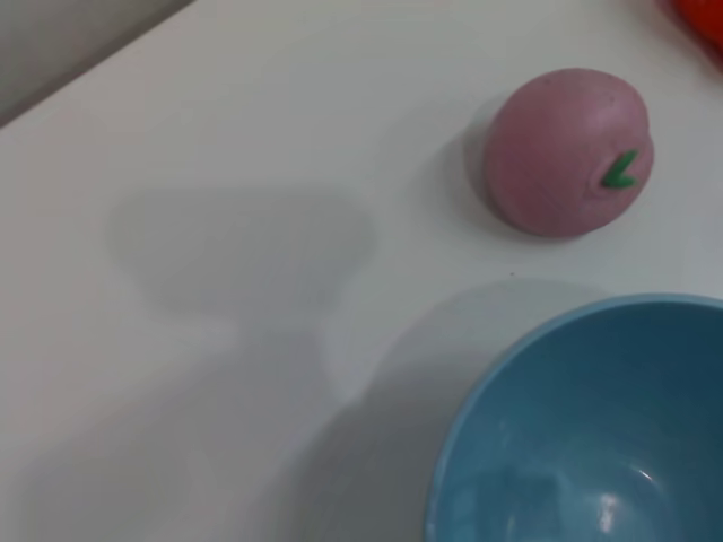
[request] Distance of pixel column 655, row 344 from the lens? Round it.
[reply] 23 centimetres.
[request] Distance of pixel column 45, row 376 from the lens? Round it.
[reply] 26 centimetres.
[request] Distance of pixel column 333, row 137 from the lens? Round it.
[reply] 30 centimetres.
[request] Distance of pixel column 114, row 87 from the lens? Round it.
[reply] 30 centimetres.
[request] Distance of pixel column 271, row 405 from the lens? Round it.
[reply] 26 centimetres.
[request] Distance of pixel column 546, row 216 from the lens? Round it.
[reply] 27 centimetres.
